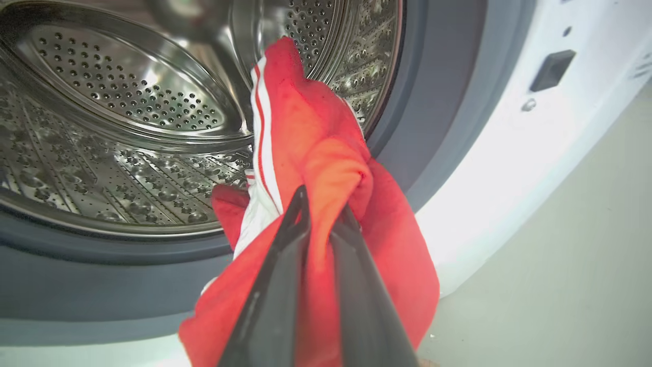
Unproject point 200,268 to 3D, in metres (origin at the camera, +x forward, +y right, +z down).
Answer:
(0.222, -0.110, 0.082)

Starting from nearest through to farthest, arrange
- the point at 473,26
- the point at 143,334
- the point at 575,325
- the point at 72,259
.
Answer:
1. the point at 473,26
2. the point at 72,259
3. the point at 143,334
4. the point at 575,325

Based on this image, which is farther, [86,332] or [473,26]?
[86,332]

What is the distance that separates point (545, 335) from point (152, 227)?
2.218 ft

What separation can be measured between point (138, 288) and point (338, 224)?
187mm

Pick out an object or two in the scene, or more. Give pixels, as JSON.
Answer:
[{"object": "drum", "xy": [128, 102]}]

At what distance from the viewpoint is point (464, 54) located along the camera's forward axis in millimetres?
145

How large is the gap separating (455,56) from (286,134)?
0.118 m

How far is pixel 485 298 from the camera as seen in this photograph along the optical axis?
0.510 metres

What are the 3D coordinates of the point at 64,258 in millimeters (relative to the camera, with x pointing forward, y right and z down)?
(161, -177, 56)

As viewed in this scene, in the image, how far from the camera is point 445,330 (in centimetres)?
47.5

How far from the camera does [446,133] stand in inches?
6.90

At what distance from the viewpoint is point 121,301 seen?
6.75 inches

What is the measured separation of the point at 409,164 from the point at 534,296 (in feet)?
1.731

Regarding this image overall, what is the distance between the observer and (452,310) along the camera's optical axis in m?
0.500

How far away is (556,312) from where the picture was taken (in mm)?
477

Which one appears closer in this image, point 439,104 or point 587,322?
point 439,104

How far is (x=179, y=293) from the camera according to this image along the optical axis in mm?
197
